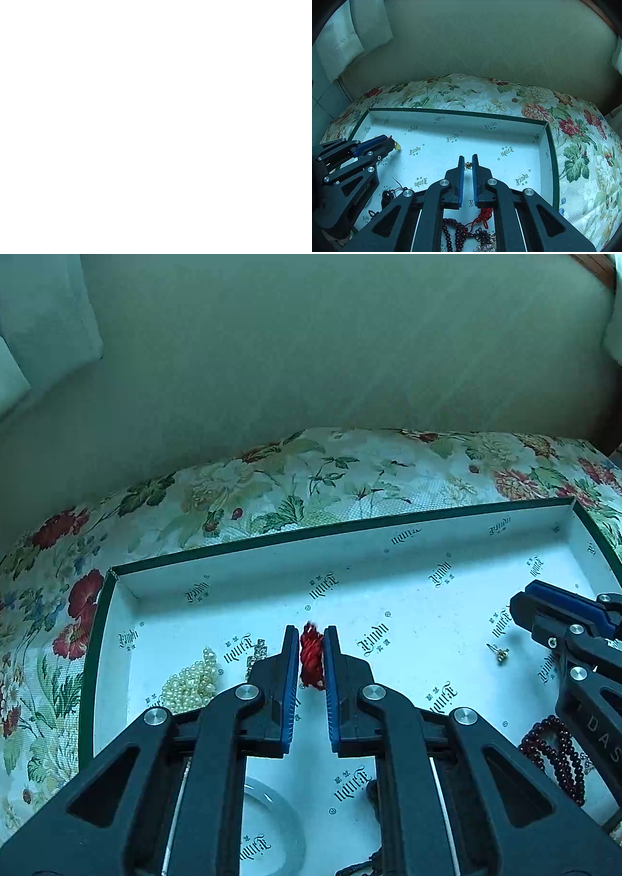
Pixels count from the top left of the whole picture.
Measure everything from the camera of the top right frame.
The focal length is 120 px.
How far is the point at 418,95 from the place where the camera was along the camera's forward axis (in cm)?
24.6

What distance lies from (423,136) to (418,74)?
276mm

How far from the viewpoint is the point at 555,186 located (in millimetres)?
88

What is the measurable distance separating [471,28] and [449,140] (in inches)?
11.38

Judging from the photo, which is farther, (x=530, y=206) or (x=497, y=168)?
(x=497, y=168)

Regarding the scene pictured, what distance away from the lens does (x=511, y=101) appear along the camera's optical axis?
8.99 inches

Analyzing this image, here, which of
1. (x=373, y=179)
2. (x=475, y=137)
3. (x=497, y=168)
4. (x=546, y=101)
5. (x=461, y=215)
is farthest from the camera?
(x=546, y=101)

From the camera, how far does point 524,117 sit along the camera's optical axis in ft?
0.69

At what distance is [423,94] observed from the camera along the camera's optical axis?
0.24 metres

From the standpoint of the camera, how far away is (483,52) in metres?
0.28

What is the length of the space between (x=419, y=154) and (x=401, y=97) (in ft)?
0.69

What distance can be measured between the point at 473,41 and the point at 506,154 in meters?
0.29

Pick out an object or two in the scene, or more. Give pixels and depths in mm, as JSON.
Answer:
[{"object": "small gold charm", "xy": [397, 146], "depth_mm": 151}]

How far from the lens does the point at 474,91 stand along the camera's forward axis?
23.6cm

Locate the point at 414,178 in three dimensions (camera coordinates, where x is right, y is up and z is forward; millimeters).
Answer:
(-70, -63, 135)

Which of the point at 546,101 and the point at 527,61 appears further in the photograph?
the point at 527,61

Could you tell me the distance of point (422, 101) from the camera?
0.23 m

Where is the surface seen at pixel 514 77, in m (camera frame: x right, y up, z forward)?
(0.141, 0.159, 0.321)
